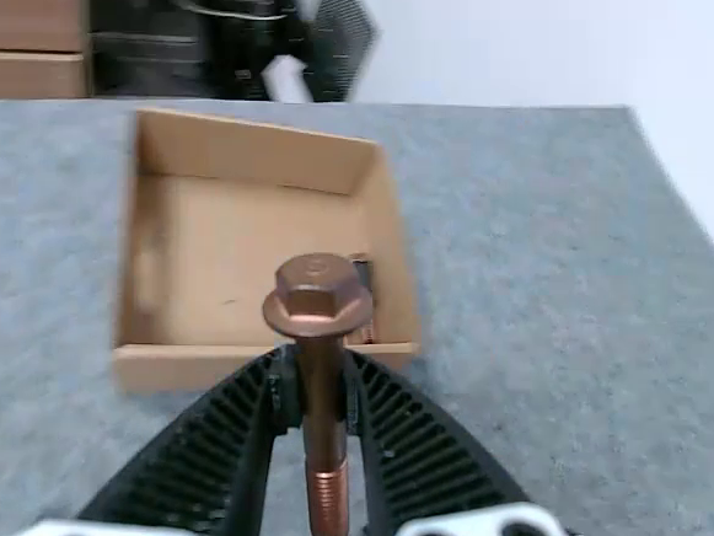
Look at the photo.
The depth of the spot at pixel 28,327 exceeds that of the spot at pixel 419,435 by 27.3 cm.
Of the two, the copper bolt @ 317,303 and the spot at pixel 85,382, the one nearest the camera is the copper bolt @ 317,303.
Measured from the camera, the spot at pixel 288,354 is 12.5 cm away.
